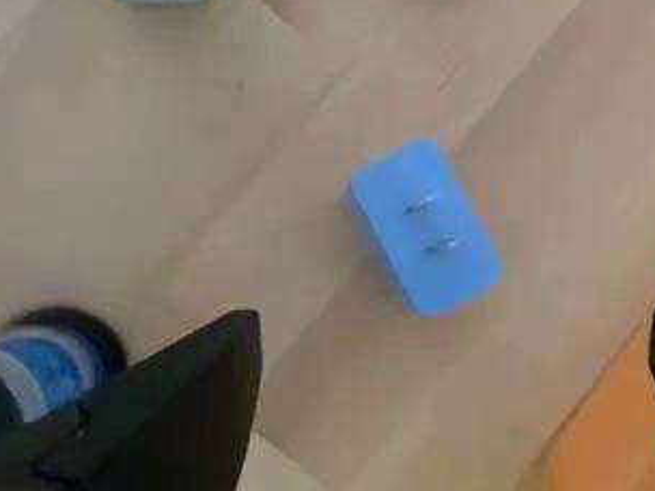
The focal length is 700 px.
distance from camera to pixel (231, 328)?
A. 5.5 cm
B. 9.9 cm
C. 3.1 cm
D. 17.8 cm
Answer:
B. 9.9 cm
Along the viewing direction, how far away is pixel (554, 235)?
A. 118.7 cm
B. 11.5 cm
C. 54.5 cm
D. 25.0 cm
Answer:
D. 25.0 cm
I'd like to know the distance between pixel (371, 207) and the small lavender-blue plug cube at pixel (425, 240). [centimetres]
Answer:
1.8 cm
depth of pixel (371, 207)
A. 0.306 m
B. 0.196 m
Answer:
B. 0.196 m
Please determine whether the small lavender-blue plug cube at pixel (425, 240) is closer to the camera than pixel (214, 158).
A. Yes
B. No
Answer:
A. Yes
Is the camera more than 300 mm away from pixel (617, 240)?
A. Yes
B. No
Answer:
B. No
